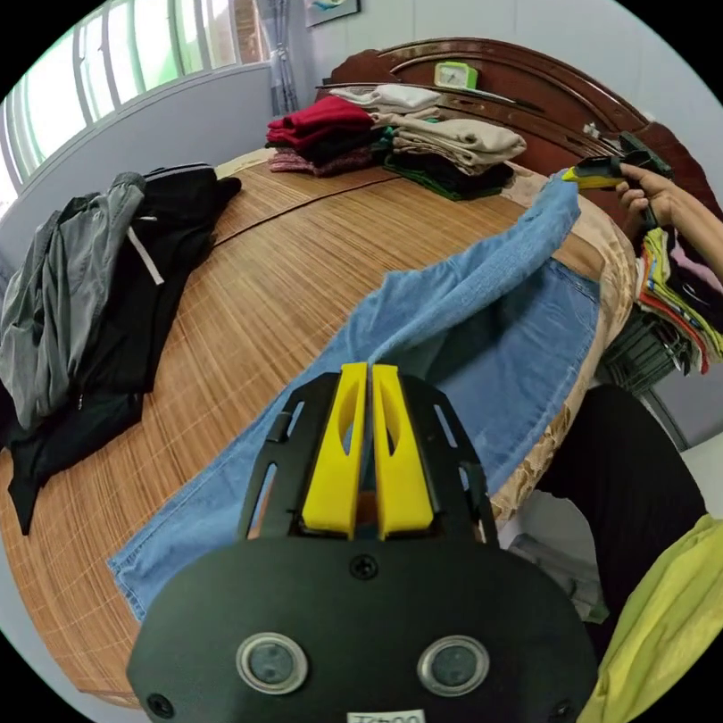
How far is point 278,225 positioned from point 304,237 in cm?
16.4

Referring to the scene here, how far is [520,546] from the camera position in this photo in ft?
2.907

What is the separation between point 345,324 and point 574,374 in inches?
22.58

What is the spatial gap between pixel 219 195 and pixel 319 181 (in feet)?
1.650

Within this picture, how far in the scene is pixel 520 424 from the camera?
0.434 metres

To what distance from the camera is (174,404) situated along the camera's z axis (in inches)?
19.43

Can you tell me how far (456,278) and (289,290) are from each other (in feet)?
1.486

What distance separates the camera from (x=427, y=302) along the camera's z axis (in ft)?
1.971

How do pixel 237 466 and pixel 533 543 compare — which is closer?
pixel 237 466

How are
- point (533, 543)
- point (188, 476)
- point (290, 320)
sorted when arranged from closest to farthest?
point (188, 476), point (290, 320), point (533, 543)

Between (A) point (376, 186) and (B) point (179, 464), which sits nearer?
(B) point (179, 464)

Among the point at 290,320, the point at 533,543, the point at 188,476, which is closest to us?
the point at 188,476

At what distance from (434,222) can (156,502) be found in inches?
46.59

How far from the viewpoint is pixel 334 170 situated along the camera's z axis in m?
1.129

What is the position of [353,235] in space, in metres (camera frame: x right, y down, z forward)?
(-0.026, -0.430, 0.802)

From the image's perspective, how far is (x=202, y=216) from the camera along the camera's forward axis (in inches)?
32.32

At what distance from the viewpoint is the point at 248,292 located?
67.2 centimetres

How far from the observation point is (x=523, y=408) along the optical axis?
452 millimetres

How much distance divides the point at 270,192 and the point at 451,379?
1232mm

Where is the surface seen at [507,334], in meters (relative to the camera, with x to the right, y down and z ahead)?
(0.350, -0.068, 0.546)

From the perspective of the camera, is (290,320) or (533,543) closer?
(290,320)

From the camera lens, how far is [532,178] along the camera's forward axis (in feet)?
3.182

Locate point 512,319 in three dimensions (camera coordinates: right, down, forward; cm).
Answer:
(38.1, -10.7, 56.7)
